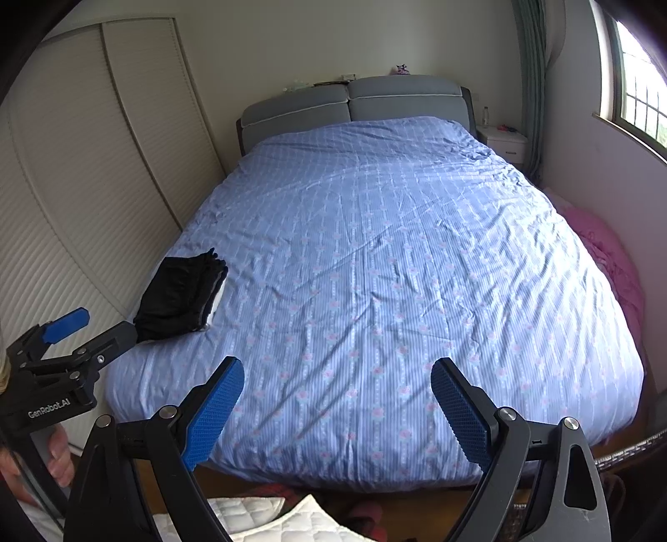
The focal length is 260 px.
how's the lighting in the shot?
the room is lit well enough to see clearly, with bright daylight at the window and darker corners at the edges.
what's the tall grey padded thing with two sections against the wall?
a bed headboard
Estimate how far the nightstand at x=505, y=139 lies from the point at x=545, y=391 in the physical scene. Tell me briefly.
Roughly 2.05 m in a straight line.
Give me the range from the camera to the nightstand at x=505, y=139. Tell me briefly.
Estimated at 1.51 m.
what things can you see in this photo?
a bed with a blue patterned cover, folded dark fabric, a grey headboard, a white nightstand, a curtain, a window, closet doors, a hand and black gripper parts with blue pads.
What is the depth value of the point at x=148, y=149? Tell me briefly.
The camera is 1.35 m from the point at x=148, y=149.
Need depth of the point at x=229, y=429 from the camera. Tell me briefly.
0.48 m from the camera.
